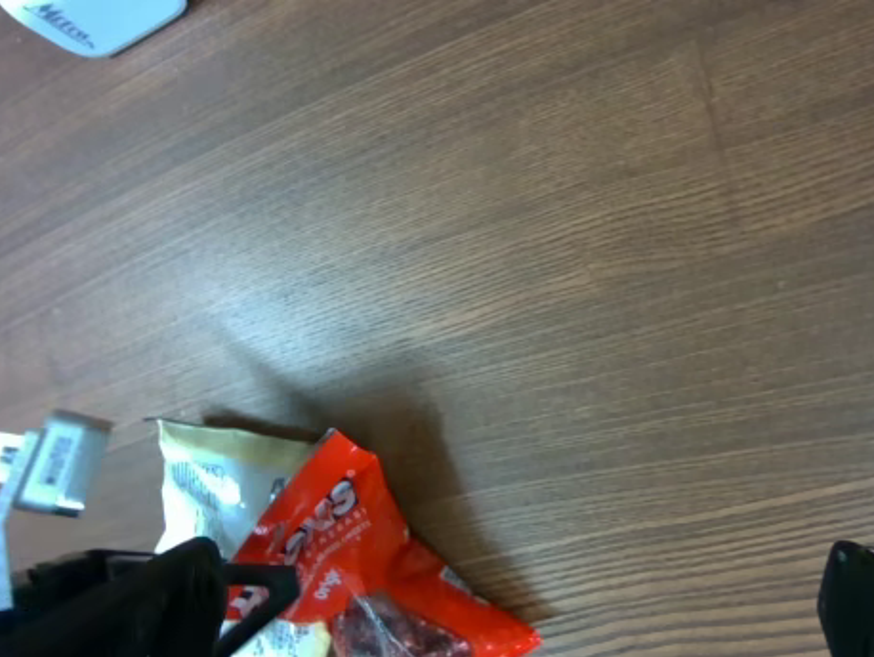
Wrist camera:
[request] Nearest to the fingers out of the white barcode scanner @ (81, 35) and the orange pack @ (420, 633)?
[reply] orange pack
